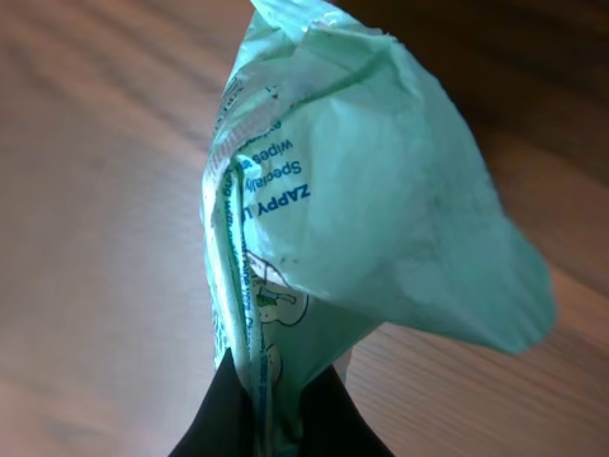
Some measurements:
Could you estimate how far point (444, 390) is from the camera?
I'd say 6.1 in.
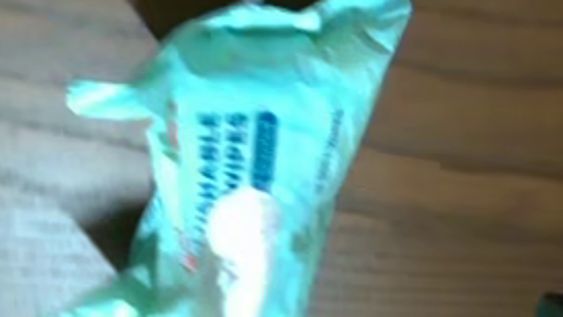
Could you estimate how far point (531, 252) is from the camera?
I'd say 8.3 in.
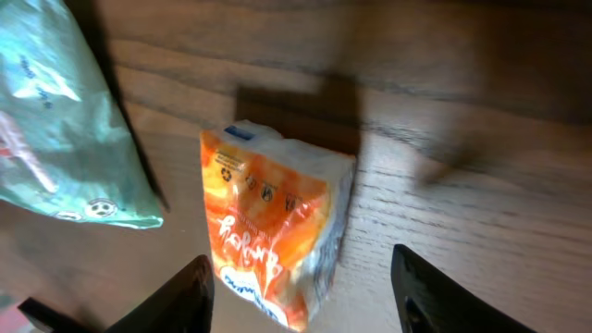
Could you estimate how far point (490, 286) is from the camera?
I'd say 4.4 in.
